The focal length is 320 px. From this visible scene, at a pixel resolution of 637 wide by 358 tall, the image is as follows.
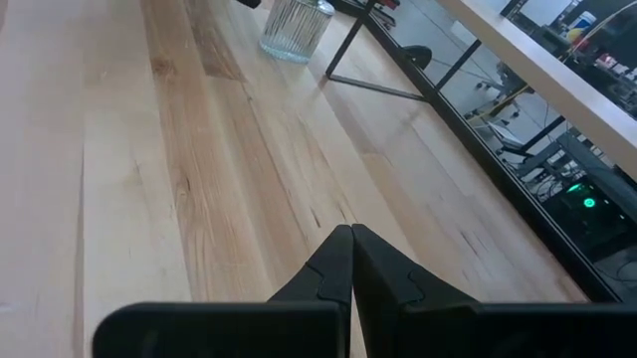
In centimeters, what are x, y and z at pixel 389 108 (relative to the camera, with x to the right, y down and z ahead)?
(9.3, -9.5, 42.5)

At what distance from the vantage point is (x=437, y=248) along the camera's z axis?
28.1 cm

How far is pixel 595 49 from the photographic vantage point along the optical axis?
2445 millimetres

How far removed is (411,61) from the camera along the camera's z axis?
1.803 ft

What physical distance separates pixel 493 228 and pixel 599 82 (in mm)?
2971

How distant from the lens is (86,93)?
209 mm

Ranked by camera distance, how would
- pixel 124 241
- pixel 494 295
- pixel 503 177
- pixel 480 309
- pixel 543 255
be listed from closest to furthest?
pixel 480 309
pixel 124 241
pixel 494 295
pixel 543 255
pixel 503 177

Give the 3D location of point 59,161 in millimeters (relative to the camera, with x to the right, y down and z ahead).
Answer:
(-140, -10, 172)

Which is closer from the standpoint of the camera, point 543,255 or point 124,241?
point 124,241

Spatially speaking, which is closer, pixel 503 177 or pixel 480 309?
pixel 480 309

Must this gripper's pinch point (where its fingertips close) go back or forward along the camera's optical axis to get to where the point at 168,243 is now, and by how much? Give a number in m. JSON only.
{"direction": "forward", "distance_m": 0.063}

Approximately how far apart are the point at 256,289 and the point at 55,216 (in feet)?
0.344

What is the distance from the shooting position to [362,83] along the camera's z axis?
1.422ft

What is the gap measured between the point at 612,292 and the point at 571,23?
3.160m

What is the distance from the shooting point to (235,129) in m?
0.256

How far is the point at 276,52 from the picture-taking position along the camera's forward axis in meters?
0.368

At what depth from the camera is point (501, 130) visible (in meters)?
3.196

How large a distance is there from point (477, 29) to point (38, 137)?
0.996ft

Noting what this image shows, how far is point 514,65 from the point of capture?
8.98 inches

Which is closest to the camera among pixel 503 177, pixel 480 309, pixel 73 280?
pixel 480 309

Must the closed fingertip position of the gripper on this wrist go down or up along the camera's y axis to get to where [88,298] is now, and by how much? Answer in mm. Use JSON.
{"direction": "down", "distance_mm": 33}

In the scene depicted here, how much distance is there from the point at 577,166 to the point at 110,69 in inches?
122.13

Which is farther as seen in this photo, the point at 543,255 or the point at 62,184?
the point at 543,255

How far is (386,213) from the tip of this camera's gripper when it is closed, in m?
0.176

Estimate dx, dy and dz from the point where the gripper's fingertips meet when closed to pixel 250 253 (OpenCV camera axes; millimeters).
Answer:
(-51, 24, 83)

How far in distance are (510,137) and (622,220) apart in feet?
4.126

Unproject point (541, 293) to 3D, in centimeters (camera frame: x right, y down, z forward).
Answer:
(21.7, 11.0, 31.2)
